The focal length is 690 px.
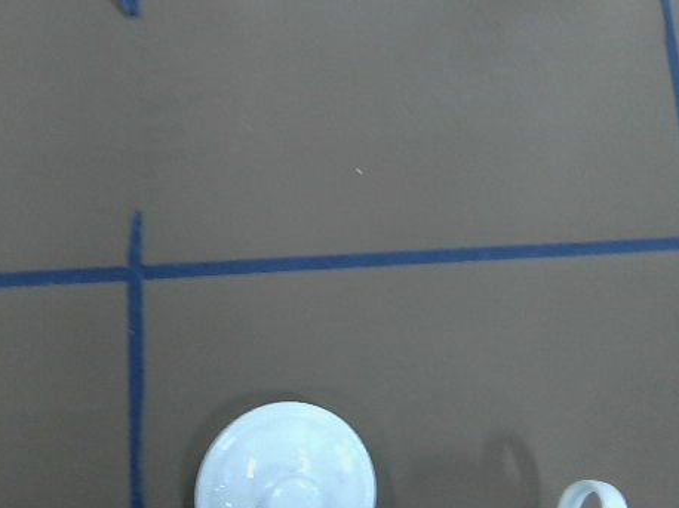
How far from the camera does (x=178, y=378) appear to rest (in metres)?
0.421

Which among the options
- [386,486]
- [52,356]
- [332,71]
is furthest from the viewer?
[332,71]

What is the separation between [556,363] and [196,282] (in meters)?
0.245

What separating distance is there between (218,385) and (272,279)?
2.95 inches

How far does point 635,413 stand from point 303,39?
34.0 cm

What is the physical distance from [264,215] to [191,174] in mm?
54

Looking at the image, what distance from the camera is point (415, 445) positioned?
1.459 ft

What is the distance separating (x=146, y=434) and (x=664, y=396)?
0.346 meters

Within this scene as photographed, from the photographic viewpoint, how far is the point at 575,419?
0.467 meters

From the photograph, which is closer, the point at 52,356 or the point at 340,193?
the point at 52,356

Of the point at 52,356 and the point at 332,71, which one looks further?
the point at 332,71

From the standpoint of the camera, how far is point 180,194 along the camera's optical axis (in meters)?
0.438

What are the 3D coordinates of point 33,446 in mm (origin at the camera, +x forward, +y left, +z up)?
(399, 181, -114)

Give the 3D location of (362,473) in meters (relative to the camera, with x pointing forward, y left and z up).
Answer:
(0.429, -0.014, -0.136)

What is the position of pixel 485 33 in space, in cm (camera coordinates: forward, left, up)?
(49.9, -10.4, 15.8)

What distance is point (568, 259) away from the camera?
484 millimetres

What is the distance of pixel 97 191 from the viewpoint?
428 mm

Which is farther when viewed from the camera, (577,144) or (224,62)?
(577,144)

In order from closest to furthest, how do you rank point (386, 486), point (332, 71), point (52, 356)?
point (52, 356)
point (386, 486)
point (332, 71)

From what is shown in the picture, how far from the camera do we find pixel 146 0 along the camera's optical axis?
45.4cm

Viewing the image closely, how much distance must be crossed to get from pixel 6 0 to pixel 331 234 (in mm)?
262

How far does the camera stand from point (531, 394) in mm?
464

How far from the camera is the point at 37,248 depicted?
416mm
